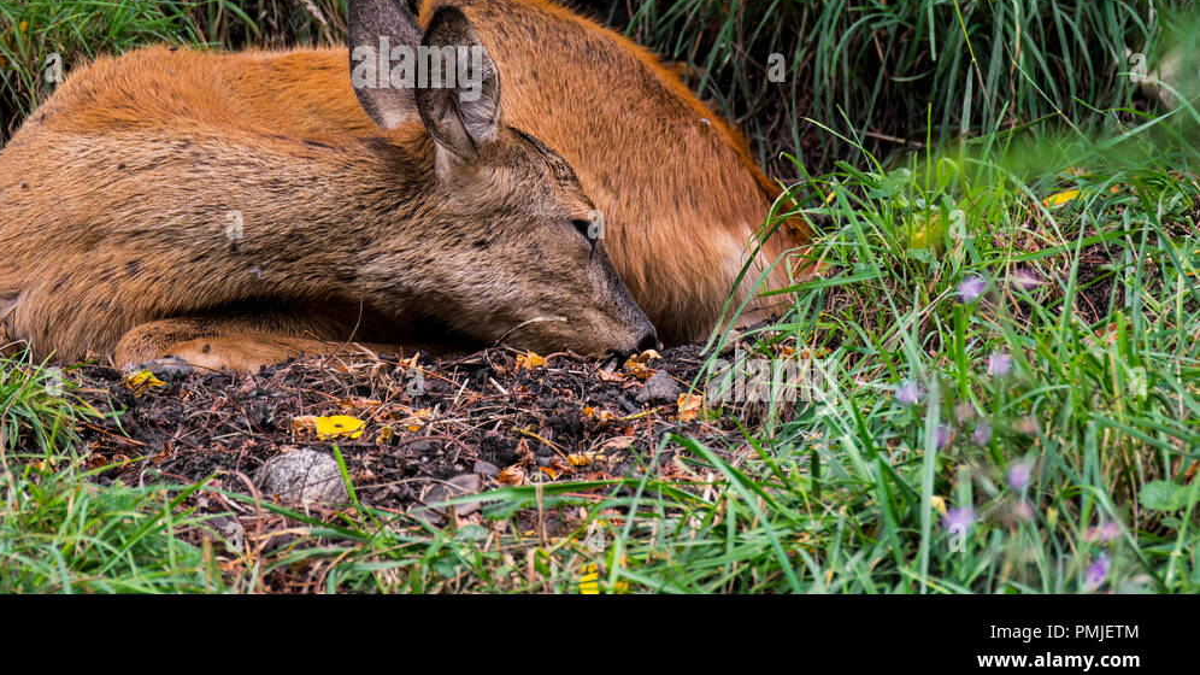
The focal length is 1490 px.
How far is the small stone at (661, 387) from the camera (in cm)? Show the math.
Opposite edges: (637, 389), (681, 389)
Real size ≈ 11.1 cm
Size in pixels = 681 − 637 = 44 px
Distance = focal length × real size / size in pixels = 1490 × 11.1 / 44 = 375.9 cm
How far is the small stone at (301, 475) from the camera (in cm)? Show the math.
Opposite edges: (253, 479), (343, 479)
Real size ≈ 19.6 cm
Size in pixels = 343 − 253 = 90 px
Distance = focal length × real size / size in pixels = 1490 × 19.6 / 90 = 324.5 cm
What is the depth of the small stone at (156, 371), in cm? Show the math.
Opposite edges: (124, 381), (195, 366)
Real size ≈ 18.9 cm
Size in pixels = √((195 − 124)² + (381 − 366)²) = 73 px
Distance = focal length × real size / size in pixels = 1490 × 18.9 / 73 = 385.8 cm
